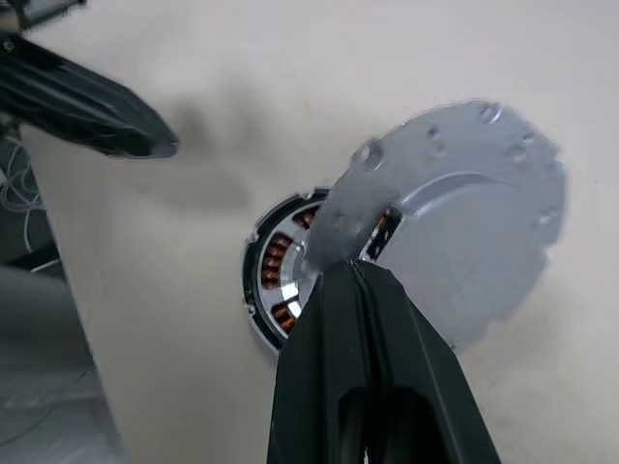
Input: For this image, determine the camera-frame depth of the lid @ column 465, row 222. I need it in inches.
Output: 4.1 inches from the camera.
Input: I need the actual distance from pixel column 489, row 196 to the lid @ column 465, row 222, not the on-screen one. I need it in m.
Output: Roughly 0.009 metres.
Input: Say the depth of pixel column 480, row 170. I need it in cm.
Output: Estimated at 10.2 centimetres.
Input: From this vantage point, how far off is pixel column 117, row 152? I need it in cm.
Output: Around 15.6 centimetres.
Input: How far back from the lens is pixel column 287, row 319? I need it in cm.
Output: It's about 16.0 centimetres away.
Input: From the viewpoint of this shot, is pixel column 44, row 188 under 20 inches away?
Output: yes
